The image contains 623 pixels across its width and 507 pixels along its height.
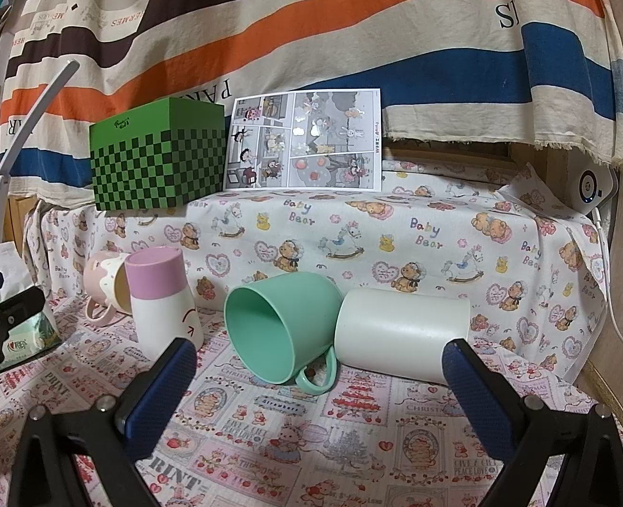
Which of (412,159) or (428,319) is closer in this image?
(428,319)

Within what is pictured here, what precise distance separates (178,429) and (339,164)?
0.352 metres

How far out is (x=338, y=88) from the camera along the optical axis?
0.376m

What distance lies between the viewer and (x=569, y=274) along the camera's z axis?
23.5 cm

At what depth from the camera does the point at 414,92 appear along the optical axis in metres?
0.305

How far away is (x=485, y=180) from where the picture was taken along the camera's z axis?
1.137 feet

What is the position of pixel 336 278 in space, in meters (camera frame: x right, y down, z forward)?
(0.027, 0.027, 0.312)

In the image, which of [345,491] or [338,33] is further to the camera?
[338,33]

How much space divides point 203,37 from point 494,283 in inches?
20.41

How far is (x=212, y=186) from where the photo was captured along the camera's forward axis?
38.4 centimetres

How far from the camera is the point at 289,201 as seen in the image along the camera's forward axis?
30.2 cm

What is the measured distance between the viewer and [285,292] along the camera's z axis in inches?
9.13

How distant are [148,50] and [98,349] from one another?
16.40 inches

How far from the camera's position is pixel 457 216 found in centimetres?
26.0

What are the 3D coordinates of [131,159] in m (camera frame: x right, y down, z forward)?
(-0.226, -0.117, 0.301)

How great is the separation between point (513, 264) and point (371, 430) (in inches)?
8.76

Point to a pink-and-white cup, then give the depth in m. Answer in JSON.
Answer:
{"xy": [162, 301], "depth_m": 0.247}

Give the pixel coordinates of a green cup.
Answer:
[283, 327]

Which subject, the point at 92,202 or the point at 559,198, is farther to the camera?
the point at 92,202

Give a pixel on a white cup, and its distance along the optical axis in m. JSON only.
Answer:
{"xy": [401, 332], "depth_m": 0.220}
